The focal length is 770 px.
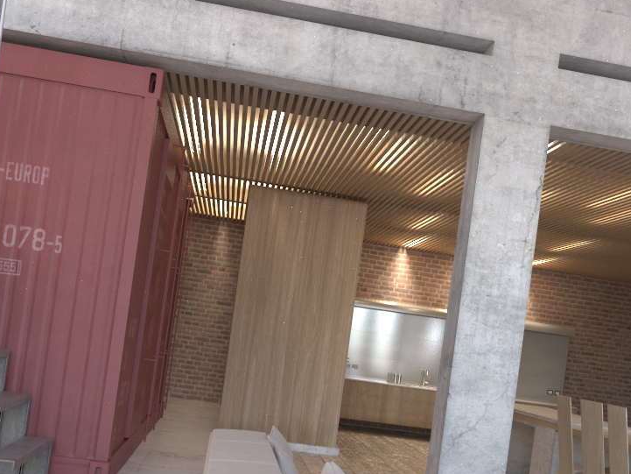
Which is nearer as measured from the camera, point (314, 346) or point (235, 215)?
point (314, 346)

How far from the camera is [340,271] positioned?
31.6 ft

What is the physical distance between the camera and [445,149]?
282 inches

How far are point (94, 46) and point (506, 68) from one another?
3051 mm

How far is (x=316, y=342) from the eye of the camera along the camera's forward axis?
9.50 meters

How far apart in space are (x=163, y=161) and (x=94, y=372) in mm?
2091

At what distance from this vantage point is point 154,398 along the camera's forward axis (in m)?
8.56

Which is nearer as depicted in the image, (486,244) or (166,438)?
(486,244)

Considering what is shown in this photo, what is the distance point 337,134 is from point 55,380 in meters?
3.28

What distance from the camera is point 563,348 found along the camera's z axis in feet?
44.4

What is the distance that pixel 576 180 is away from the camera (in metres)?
7.53

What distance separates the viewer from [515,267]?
584cm

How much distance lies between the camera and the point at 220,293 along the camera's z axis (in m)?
13.4

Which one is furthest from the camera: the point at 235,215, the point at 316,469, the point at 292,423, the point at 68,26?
the point at 235,215

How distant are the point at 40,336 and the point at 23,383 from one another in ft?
1.16

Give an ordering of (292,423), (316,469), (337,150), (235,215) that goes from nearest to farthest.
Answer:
(337,150) < (316,469) < (292,423) < (235,215)

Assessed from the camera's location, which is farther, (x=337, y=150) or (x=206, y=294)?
(x=206, y=294)

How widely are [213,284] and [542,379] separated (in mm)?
6069

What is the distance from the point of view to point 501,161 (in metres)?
5.93

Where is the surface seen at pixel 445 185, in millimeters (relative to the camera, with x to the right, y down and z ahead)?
(1424, -555, 8489)

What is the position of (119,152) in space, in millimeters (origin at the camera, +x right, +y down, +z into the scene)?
(-1426, -608, 5735)

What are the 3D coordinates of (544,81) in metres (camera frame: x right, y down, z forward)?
(1.76, -1.17, 6.04)

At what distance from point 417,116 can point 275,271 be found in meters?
3.80
